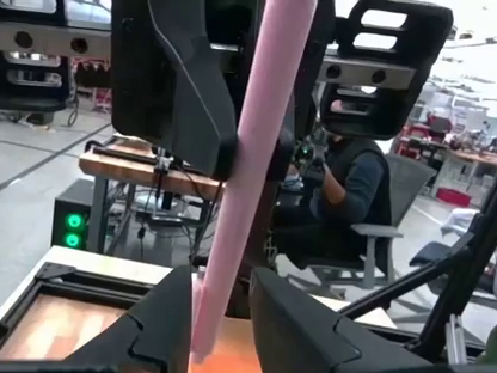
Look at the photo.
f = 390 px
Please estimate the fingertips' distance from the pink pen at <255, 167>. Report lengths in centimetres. 3.4
